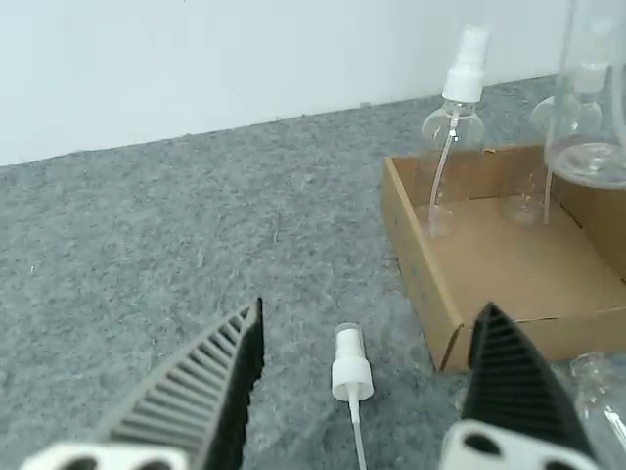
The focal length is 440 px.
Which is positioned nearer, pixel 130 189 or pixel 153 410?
pixel 153 410

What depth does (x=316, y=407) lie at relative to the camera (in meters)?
0.260

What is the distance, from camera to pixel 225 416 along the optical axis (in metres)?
0.087

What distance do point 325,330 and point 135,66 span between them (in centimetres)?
36.0

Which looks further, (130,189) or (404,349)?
(130,189)

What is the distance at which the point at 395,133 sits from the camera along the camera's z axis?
487 mm

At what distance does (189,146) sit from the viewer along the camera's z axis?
473mm

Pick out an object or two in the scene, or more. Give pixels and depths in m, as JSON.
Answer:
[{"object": "box", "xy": [489, 259], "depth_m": 0.349}]

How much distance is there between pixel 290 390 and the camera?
0.268 m

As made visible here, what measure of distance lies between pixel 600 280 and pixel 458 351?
0.163 meters

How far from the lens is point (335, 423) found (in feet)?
0.834

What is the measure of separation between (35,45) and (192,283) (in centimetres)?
31.3

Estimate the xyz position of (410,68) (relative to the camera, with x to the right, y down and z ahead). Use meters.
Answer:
(0.120, -0.207, 0.538)

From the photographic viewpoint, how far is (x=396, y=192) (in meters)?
0.328

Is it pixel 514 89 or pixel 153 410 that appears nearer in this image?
pixel 153 410

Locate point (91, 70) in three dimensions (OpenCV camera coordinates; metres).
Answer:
(-0.232, -0.177, 0.467)

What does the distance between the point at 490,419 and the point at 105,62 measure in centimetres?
50.4

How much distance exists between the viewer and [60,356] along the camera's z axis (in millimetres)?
292
